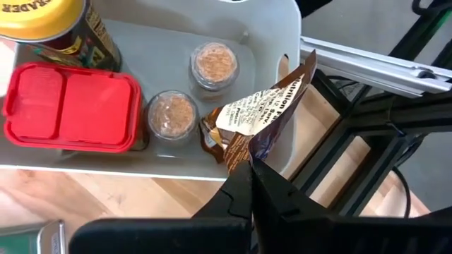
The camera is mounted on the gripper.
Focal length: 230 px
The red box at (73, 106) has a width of 4.6 cm.
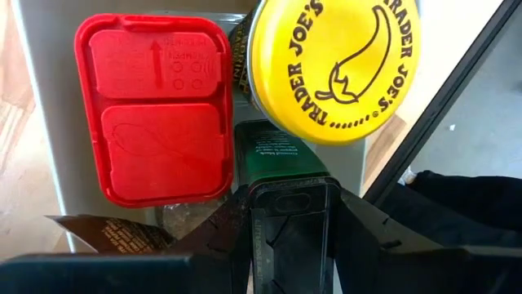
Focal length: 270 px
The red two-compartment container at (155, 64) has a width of 4.6 cm.
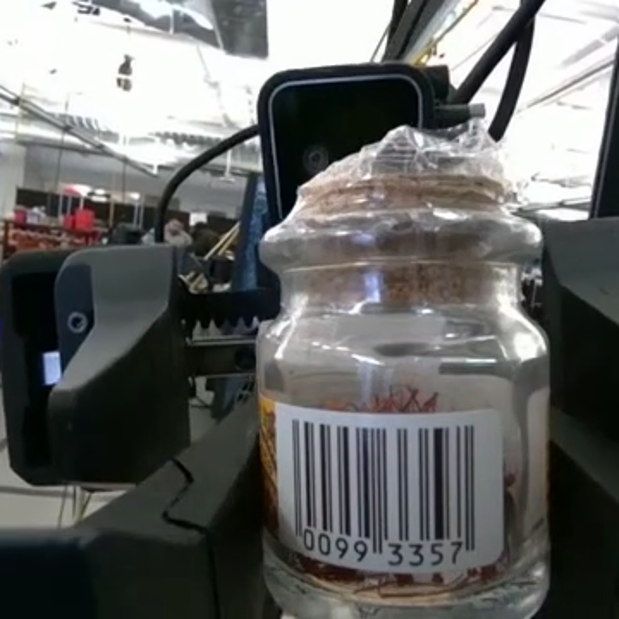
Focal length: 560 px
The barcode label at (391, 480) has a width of 1.9 cm.
